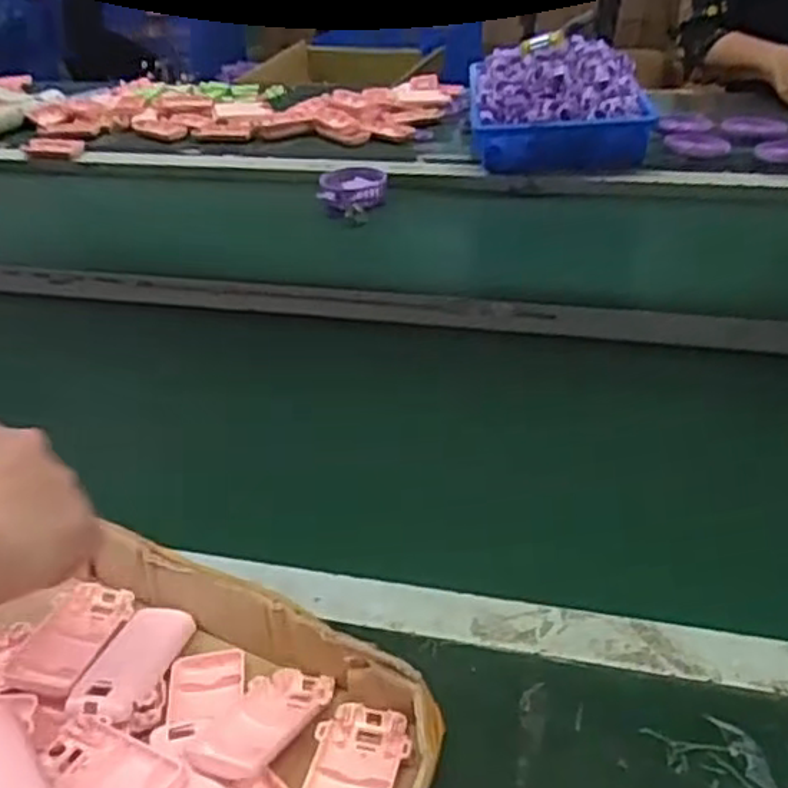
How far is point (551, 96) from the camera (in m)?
1.167
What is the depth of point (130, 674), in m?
0.506
